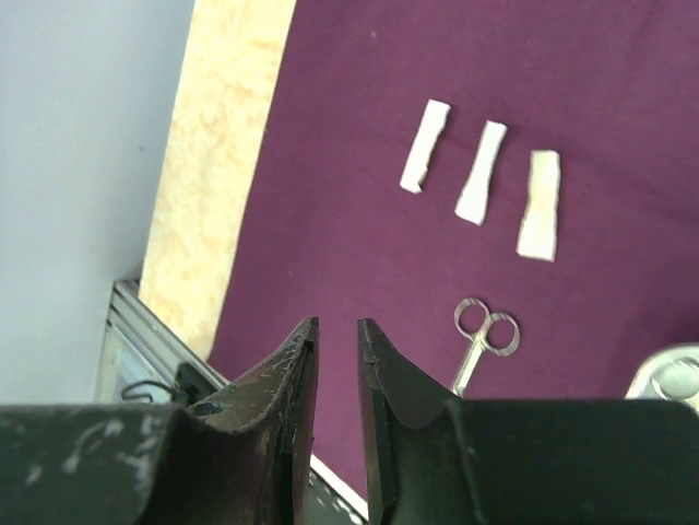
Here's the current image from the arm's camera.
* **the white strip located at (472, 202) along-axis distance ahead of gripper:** 16.0 centimeters
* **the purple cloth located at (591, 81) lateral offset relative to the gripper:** Right by 15.8 centimeters
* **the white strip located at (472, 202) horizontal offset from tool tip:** Right by 9.6 centimeters
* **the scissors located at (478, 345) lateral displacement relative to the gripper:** Right by 10.1 centimeters
